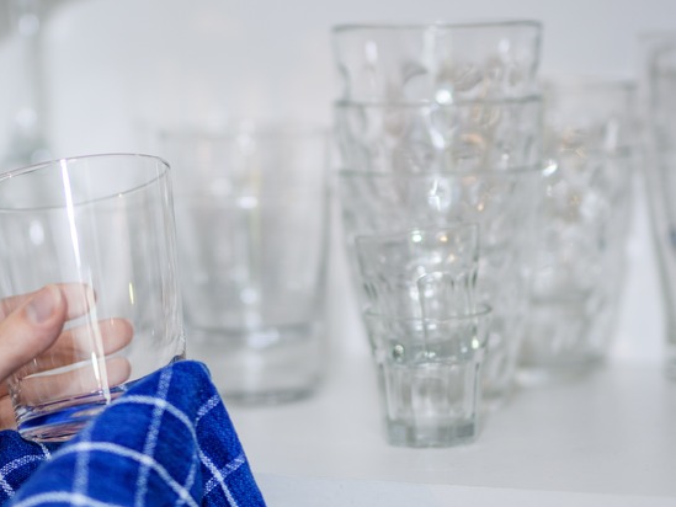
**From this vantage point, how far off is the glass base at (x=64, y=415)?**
0.616 meters

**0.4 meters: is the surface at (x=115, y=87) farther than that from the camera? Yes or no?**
yes

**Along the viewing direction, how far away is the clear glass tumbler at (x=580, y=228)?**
0.791 meters

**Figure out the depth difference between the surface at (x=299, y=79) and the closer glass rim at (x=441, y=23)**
0.129 meters

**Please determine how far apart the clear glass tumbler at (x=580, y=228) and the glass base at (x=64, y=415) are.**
0.303 meters

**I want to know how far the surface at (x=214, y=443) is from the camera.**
0.628 meters

